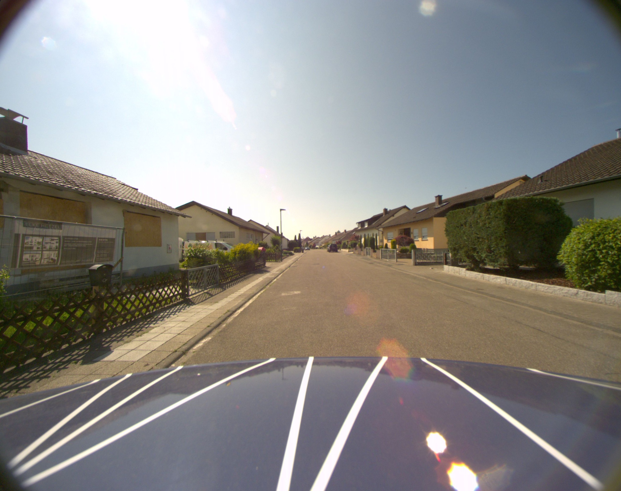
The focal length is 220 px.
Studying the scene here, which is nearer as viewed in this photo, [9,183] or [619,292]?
[619,292]

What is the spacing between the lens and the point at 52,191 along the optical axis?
6.36 m

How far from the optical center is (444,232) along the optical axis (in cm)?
1073

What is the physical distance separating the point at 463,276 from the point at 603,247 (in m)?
4.45

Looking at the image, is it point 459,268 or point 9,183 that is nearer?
point 9,183

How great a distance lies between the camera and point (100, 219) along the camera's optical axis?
8636mm

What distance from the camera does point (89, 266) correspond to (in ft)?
16.7

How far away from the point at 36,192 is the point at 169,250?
6344mm

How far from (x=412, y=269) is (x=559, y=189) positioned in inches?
277

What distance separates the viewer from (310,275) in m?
12.0

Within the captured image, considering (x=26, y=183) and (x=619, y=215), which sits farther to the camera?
(x=619, y=215)

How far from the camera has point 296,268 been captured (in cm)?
1575

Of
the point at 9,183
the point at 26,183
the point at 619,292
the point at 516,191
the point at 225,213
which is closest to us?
the point at 619,292

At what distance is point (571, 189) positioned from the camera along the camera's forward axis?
9084 millimetres

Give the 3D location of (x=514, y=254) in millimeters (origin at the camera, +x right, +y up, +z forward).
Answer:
(7008, -221, 7553)

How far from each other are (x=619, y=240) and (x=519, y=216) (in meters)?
2.44

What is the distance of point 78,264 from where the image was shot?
4.84 meters

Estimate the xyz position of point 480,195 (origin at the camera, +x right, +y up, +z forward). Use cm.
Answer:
(1549, 484, 2005)

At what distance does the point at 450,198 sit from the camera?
86.7 feet

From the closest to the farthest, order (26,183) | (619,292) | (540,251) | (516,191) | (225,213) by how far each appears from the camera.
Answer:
(619,292) → (26,183) → (540,251) → (516,191) → (225,213)

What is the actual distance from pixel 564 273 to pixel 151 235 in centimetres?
1658

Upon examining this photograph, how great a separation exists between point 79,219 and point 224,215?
1905cm

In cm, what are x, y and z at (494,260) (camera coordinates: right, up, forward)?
(655, -45, 781)
